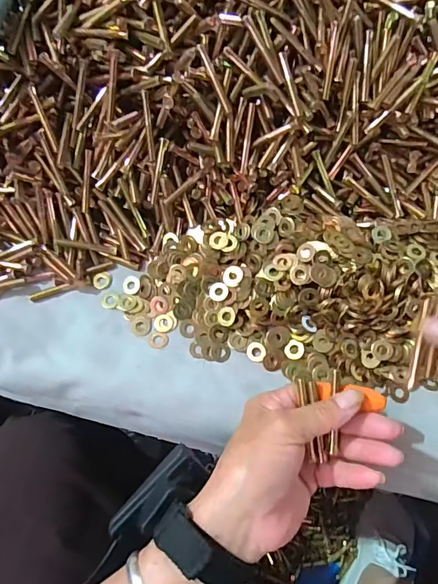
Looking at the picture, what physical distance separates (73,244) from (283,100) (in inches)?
8.97

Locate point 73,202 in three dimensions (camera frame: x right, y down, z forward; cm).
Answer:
(-13.7, -8.4, 41.9)

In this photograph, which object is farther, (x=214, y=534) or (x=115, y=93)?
(x=115, y=93)

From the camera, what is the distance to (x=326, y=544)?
0.749 m

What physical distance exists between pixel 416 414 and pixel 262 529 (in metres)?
0.171

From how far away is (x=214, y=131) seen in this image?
0.368m

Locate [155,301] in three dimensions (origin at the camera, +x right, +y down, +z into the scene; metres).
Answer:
(-0.058, 0.009, 0.409)

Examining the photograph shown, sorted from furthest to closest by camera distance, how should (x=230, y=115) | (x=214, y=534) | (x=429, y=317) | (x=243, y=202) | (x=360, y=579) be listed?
(x=360, y=579) → (x=243, y=202) → (x=230, y=115) → (x=429, y=317) → (x=214, y=534)

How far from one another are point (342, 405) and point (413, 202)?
0.213 meters

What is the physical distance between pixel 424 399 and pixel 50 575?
0.336m

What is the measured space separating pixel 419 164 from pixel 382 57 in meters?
0.102

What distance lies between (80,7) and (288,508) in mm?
414

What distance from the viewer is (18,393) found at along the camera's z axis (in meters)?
0.411

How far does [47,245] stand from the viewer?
16.87 inches

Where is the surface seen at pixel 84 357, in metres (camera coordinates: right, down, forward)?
(-0.117, 0.057, 0.387)

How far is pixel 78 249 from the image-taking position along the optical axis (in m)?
0.422

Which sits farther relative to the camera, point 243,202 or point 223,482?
point 243,202

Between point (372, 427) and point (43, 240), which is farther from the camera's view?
point (43, 240)

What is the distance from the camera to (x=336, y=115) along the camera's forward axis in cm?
39.1

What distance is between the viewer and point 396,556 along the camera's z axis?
688mm

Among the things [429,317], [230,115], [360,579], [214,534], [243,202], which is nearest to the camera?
[214,534]

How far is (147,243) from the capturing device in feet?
1.371

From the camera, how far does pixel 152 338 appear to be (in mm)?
396
